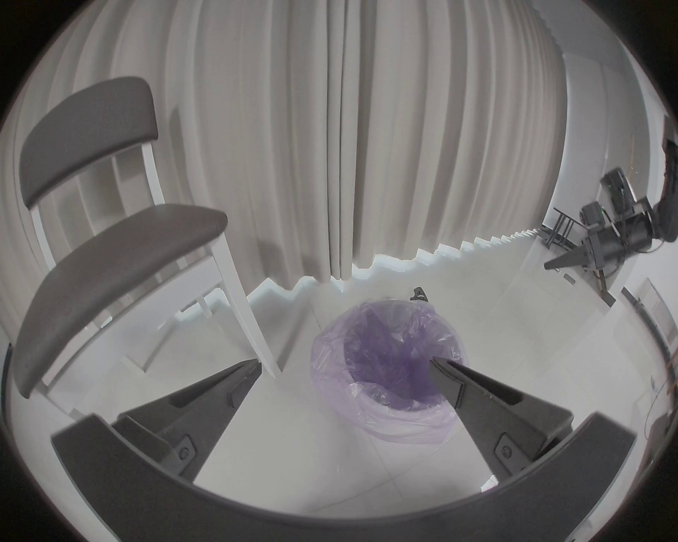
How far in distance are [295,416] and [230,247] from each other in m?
0.535

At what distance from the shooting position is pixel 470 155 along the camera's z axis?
69.7 cm

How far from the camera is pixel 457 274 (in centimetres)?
85.4

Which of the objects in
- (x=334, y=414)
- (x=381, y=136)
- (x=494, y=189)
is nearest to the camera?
(x=334, y=414)

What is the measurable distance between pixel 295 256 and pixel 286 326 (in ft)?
0.860

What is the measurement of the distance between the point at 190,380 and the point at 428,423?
24.26 inches

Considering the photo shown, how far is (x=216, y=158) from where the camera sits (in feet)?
1.289

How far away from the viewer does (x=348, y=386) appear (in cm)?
23.4

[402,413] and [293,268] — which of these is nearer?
[402,413]

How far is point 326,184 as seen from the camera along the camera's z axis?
526 mm

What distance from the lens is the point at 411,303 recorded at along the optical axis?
0.371 meters

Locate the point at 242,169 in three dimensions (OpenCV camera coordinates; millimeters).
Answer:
(-301, -318, 476)

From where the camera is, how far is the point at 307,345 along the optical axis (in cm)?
54.3

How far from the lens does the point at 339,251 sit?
0.674 metres

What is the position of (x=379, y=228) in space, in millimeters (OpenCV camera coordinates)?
(174, -194, 777)

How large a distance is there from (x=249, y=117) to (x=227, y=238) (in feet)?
1.203

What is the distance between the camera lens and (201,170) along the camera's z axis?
371 millimetres

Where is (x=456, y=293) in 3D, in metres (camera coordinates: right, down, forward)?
(0.530, 0.094, 0.742)

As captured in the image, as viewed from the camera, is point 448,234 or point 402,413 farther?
point 448,234

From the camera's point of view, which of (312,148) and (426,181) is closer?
(312,148)

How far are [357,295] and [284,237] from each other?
0.360m

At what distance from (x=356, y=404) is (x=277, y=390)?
305 mm

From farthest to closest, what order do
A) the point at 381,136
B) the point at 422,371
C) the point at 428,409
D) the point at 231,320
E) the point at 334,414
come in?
1. the point at 231,320
2. the point at 381,136
3. the point at 334,414
4. the point at 422,371
5. the point at 428,409
